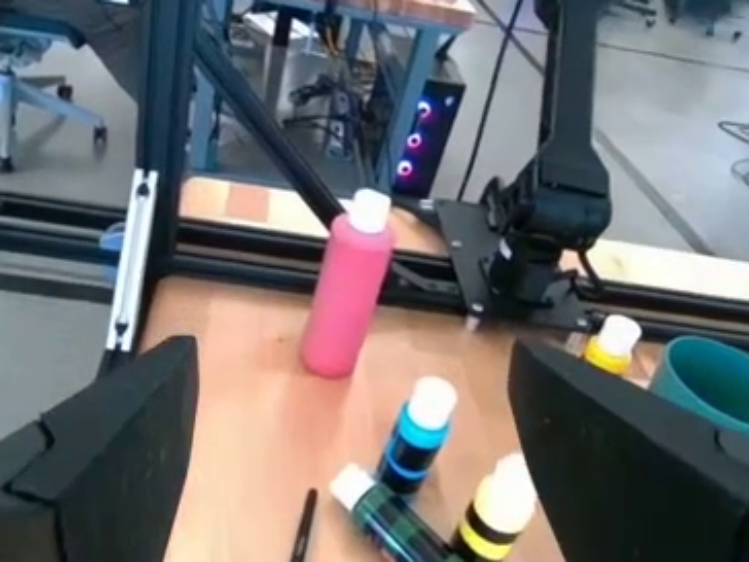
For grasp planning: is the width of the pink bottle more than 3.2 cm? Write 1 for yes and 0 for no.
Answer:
1
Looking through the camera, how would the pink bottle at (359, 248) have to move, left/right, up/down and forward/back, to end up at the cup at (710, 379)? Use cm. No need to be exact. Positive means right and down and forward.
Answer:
26, 10, 0
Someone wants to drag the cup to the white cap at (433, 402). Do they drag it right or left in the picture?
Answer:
left
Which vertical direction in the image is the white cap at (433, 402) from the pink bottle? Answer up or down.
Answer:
down
